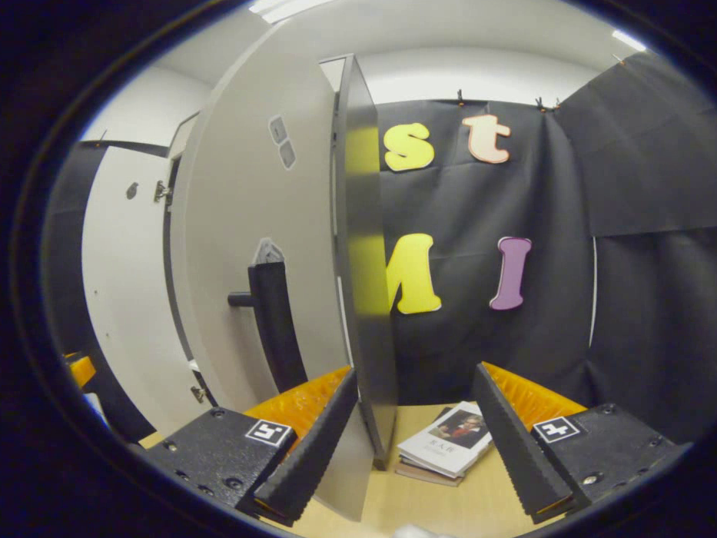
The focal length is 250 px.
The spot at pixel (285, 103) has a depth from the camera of 0.202m.
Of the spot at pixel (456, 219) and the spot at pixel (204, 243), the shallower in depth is the spot at pixel (204, 243).
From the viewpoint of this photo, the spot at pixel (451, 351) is 0.830m away.
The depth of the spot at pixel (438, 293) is 0.833m.
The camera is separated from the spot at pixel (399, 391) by 0.891m.
